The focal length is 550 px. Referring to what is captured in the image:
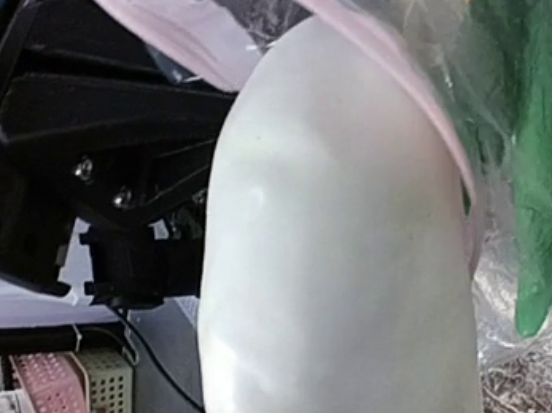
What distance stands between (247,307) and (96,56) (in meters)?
0.083

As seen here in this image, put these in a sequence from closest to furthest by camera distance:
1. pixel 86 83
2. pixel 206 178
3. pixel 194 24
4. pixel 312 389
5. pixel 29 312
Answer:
pixel 312 389 → pixel 194 24 → pixel 86 83 → pixel 206 178 → pixel 29 312

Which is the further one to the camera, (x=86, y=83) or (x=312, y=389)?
(x=86, y=83)

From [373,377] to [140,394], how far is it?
780mm

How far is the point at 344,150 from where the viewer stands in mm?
87

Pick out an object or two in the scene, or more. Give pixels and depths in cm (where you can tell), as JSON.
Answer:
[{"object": "long white vegetable", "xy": [341, 329], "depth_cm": 8.2}, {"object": "dark green vegetable", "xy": [548, 154]}]

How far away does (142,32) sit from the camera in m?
0.103

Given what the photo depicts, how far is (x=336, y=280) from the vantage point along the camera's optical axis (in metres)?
0.083

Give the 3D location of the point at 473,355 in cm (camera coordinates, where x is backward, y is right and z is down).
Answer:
(-9.0, 3.5, 2.7)

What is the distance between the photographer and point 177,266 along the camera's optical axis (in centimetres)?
54.9

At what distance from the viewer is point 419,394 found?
81 mm

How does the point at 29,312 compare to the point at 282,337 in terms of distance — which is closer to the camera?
the point at 282,337

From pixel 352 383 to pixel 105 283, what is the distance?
0.443 m

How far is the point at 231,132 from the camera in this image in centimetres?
9.5

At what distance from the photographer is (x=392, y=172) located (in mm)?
88

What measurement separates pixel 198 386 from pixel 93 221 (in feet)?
1.676

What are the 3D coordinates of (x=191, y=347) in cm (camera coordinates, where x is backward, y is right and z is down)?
(-64.3, -10.4, 17.0)

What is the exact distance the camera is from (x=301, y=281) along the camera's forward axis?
83 millimetres
